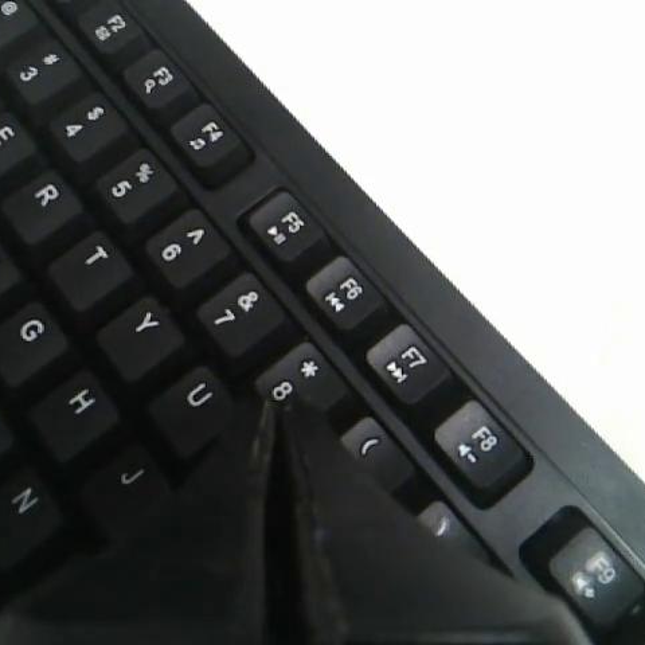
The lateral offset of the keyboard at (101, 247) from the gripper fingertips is 3.6 centimeters left.
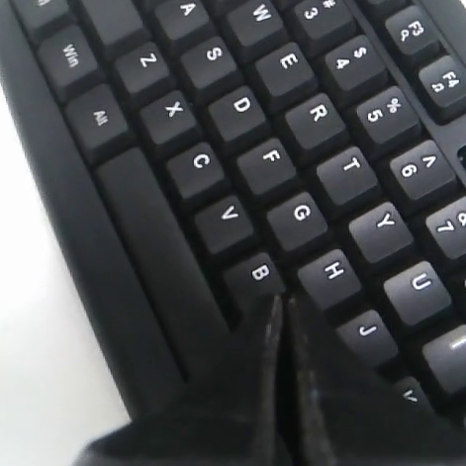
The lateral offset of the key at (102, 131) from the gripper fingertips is 5.5 centimeters left.
